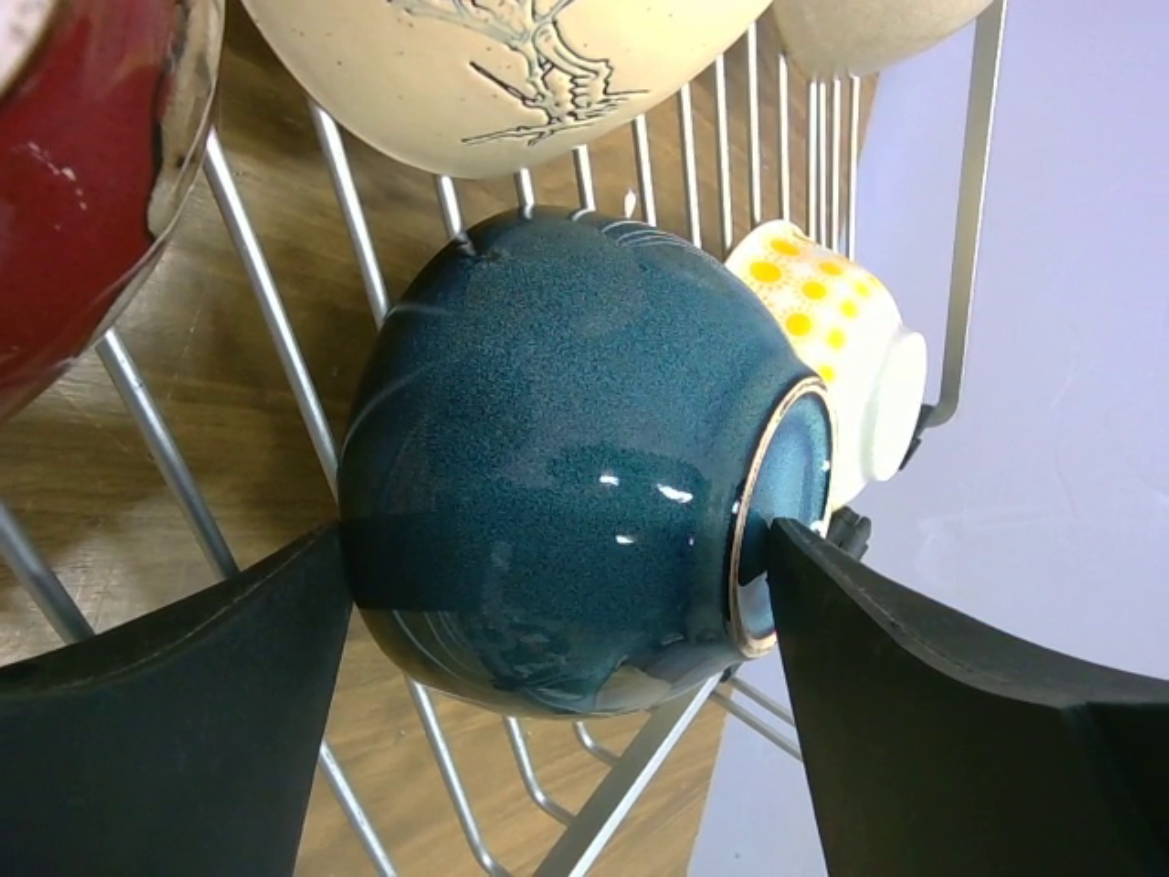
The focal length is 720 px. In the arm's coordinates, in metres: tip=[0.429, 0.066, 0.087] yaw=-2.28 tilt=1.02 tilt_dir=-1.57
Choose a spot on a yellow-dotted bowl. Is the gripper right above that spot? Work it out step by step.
Yellow-dotted bowl: at (837, 315)
Going straight down, the gripper lands at: (560, 536)
Offset right in the image ≈ 0.129 m
Offset up in the image ≈ 0.033 m
Image right, in the arm's axes = (cos(yaw), sin(yaw)) = (cos(-2.28), sin(-2.28)) = (-0.651, -0.759)
Image up, in the arm's axes = (-sin(yaw), cos(yaw)) = (0.759, -0.651)
Move = offset right * image right + offset up * image up = 0.129 * (-0.651, -0.759) + 0.033 * (0.759, -0.651) = (-0.059, -0.119) m
Target = tip + move = (0.429, 0.066) + (-0.059, -0.119) = (0.370, -0.053) m
Length of the move = sqrt((-0.059)^2 + (-0.119)^2) = 0.133 m
Lined up (within 0.02 m)? 0.133 >= 0.02, so no
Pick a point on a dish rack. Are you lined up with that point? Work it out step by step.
Dish rack: at (671, 726)
Going straight down, the gripper lands at: (560, 536)
Offset right in the image ≈ 0.065 m
Offset up in the image ≈ -0.093 m
Image right, in the arm's axes = (cos(yaw), sin(yaw)) = (cos(-2.28), sin(-2.28)) = (-0.651, -0.759)
Image up, in the arm's axes = (-sin(yaw), cos(yaw)) = (0.759, -0.651)
Move = offset right * image right + offset up * image up = 0.065 * (-0.651, -0.759) + (-0.093) * (0.759, -0.651) = (-0.113, 0.011) m
Target = tip + move = (0.429, 0.066) + (-0.113, 0.011) = (0.316, 0.077) m
Length of the move = sqrt((-0.113)^2 + 0.011^2) = 0.114 m
Lined up (within 0.02 m)? 0.114 >= 0.02, so no
